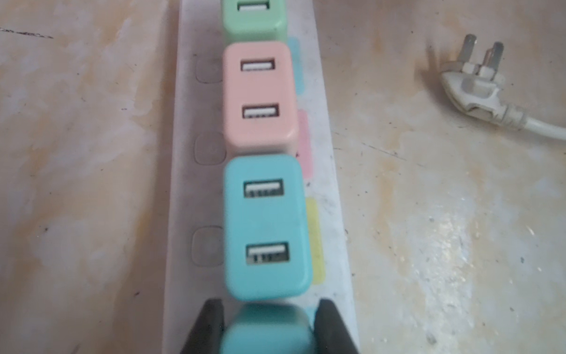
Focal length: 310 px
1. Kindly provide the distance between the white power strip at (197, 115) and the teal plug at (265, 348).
Estimated: 10.2 centimeters.
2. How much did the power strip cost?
Can't tell from the photo.
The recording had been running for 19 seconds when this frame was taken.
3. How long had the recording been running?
It had been running for 19 seconds.
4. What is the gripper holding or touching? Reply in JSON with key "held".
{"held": "teal object"}
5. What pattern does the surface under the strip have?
Mottled, stone-like tan and cream
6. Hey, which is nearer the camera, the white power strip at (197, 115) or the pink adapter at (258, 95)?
The pink adapter is in front.
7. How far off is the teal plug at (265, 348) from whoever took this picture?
Maybe 8.3 centimeters.
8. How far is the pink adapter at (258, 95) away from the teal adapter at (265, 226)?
Best guess: 4.1 centimeters.
